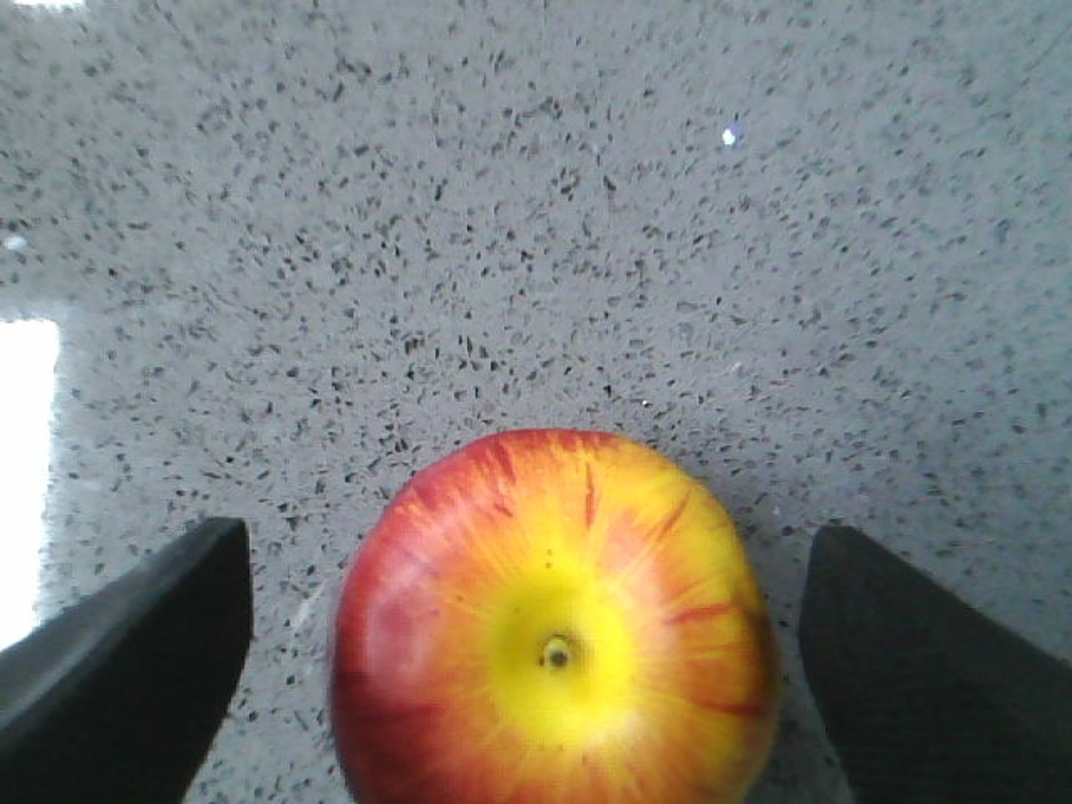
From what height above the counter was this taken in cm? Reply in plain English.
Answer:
The camera is at 18.2 cm.
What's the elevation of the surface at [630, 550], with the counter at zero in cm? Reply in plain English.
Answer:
It's 6.2 cm up.
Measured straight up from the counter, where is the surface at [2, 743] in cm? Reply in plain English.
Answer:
It's 10.8 cm up.
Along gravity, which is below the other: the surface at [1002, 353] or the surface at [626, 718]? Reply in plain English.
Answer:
It's the surface at [1002, 353].
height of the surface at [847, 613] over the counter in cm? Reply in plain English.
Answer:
Its height is 8.2 cm.
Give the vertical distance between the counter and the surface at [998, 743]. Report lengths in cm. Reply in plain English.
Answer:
It's 11.2 cm up.
